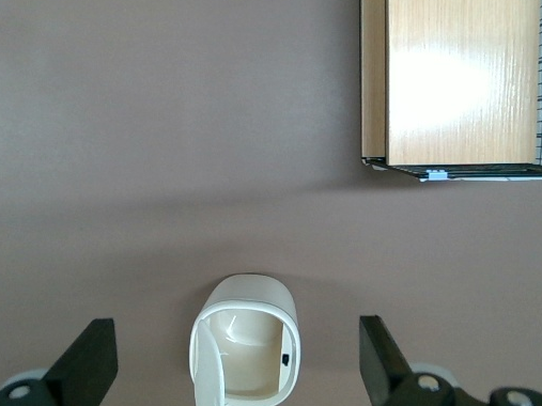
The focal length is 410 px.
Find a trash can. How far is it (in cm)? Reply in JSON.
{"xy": [245, 342], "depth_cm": 60.0}
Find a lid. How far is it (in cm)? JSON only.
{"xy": [210, 377], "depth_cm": 47.1}
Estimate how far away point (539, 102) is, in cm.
43.6
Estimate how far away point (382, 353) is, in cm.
11.1
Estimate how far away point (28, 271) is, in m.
0.629
